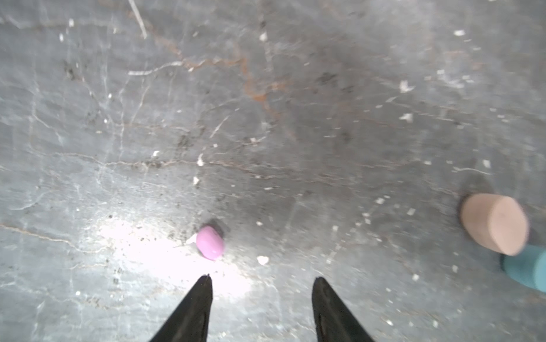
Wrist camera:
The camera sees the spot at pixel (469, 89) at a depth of 0.198 m.
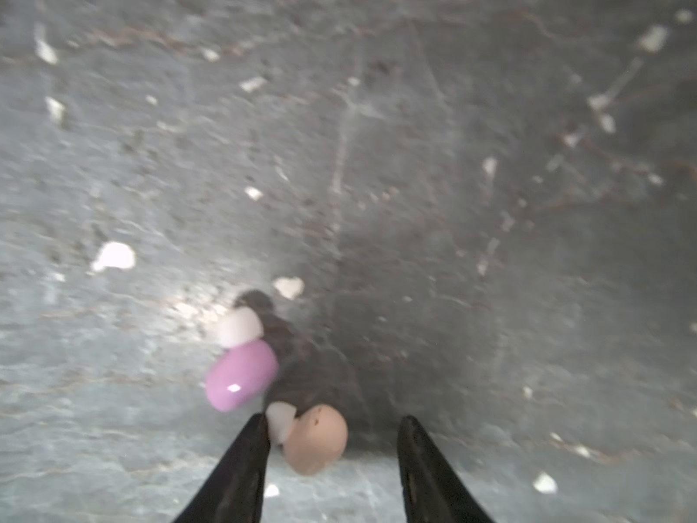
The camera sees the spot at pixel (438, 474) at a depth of 0.069 m.
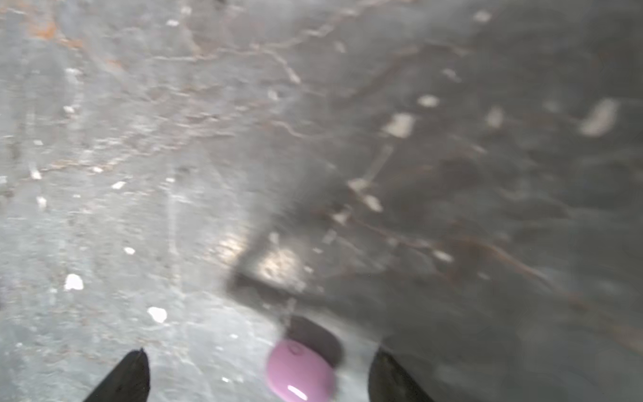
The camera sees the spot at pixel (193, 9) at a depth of 0.088 m.
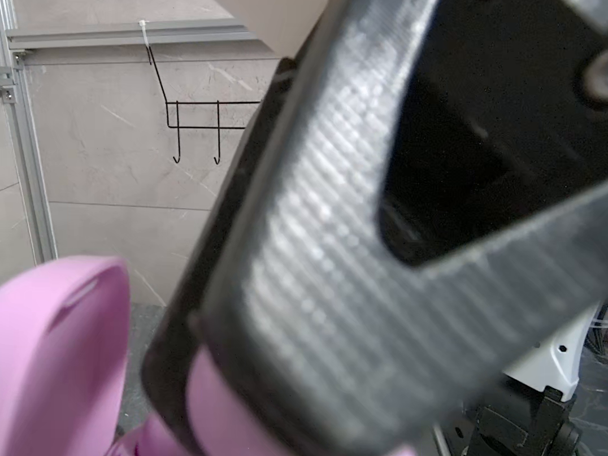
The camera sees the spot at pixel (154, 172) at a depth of 0.701 m.
